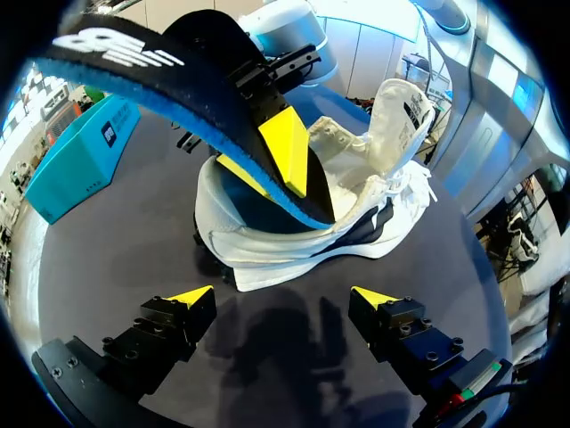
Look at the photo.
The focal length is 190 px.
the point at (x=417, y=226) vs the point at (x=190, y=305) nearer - the point at (x=190, y=305)
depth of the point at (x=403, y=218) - 0.175 m
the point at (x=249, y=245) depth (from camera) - 0.127 m
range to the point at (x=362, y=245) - 0.180 m
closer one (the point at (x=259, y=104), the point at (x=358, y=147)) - the point at (x=259, y=104)
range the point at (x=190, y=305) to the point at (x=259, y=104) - 0.119 m
